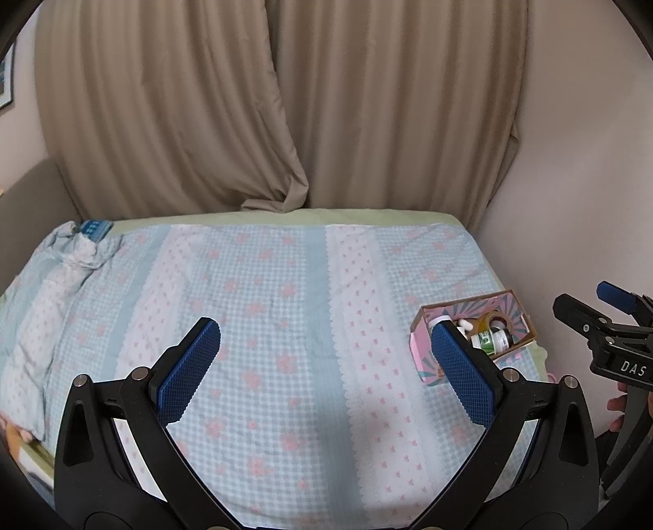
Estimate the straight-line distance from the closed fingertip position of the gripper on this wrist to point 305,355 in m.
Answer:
0.491

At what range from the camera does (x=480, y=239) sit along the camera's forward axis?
3.434 ft

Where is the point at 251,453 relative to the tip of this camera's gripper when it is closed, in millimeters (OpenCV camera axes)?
(-149, 365, 243)

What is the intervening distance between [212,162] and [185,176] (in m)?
0.138

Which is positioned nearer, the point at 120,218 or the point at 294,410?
the point at 294,410

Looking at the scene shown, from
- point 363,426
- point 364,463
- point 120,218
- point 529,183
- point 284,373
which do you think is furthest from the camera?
point 120,218

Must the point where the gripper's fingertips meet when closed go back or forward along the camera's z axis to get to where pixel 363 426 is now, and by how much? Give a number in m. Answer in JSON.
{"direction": "forward", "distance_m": 0.311}

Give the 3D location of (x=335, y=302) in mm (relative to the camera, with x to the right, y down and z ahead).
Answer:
(29, 133, 704)

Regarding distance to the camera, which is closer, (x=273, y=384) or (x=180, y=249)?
(x=273, y=384)

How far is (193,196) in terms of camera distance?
854mm

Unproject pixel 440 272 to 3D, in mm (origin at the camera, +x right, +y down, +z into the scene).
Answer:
(405, 56, 809)

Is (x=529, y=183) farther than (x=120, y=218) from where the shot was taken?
No

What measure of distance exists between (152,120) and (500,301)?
1.244 m

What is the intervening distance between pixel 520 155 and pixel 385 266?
73.7cm

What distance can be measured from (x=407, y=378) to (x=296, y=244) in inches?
22.82

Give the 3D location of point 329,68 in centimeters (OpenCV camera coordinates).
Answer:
(1.6, -60.1, 63.8)

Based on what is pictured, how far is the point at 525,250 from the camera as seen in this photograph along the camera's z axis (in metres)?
0.755

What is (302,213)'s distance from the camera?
981 millimetres

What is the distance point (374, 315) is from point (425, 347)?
0.188m

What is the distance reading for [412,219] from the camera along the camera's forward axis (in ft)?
3.327

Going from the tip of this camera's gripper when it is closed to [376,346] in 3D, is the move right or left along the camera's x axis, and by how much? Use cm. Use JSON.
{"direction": "right", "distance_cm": 13.1}

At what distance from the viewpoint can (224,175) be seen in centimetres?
79.3

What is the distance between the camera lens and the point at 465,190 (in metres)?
0.948

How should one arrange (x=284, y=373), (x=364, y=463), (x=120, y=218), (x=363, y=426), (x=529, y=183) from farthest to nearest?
(x=120, y=218), (x=529, y=183), (x=284, y=373), (x=363, y=426), (x=364, y=463)

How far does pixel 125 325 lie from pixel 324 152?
878 mm

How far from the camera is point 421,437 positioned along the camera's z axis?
408 mm

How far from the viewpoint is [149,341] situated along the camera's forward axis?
535 mm
